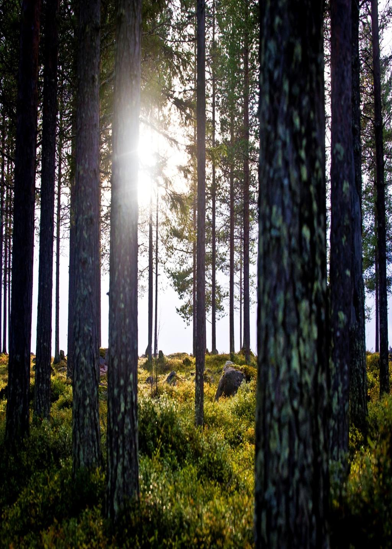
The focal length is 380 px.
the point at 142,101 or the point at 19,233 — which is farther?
the point at 142,101

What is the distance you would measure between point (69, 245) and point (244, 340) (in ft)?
32.2

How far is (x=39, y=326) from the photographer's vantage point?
8914 millimetres

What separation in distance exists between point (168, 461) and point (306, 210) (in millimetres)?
5189

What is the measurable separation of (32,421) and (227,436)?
14.4ft

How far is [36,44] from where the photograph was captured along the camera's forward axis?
8.51 m

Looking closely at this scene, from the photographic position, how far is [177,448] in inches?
266

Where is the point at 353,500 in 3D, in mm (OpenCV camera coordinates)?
(1542, 2200, 3695)

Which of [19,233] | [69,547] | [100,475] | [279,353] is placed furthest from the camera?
[19,233]

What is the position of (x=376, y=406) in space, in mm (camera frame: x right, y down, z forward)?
(4395, 3214, 9195)

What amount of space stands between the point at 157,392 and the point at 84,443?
19.0 ft

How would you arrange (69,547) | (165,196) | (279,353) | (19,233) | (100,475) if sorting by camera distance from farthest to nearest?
1. (165,196)
2. (19,233)
3. (100,475)
4. (69,547)
5. (279,353)

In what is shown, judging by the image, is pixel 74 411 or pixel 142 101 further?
pixel 142 101

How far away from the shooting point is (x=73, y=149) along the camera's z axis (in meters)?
12.0

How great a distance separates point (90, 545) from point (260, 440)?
109 inches

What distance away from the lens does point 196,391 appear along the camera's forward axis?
364 inches

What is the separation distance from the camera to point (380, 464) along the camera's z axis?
12.9 feet

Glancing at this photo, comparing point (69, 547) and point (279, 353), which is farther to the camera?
point (69, 547)

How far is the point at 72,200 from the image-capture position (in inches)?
583

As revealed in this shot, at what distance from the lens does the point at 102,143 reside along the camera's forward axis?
1030 cm

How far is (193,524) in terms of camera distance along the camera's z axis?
3975mm

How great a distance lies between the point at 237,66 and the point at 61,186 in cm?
1134

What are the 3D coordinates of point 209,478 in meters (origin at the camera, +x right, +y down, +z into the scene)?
(0.20, 3.07, 5.70)
